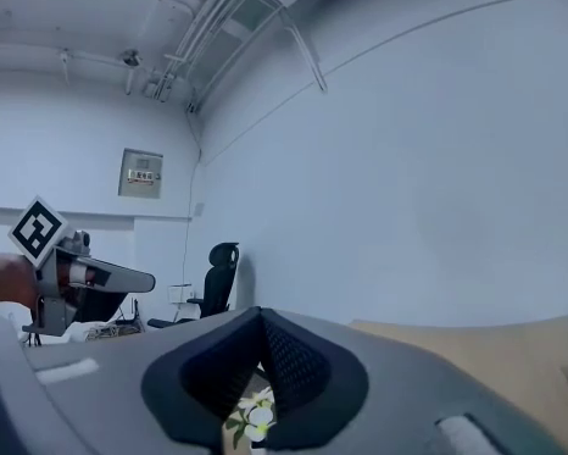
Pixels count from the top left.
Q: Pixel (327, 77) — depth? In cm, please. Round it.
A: Seen from the camera, pixel (327, 77) lies at a depth of 92cm.
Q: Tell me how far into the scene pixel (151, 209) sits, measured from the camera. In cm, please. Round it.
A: The distance from the camera to pixel (151, 209) is 162cm.
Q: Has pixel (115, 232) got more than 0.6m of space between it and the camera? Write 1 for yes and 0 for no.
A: 1
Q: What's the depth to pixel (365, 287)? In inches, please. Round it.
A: The depth of pixel (365, 287) is 32in.
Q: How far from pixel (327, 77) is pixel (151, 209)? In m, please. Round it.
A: distance from pixel (151, 209) to pixel (327, 77) is roughly 1.93m
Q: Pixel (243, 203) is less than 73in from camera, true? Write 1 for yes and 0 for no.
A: 1
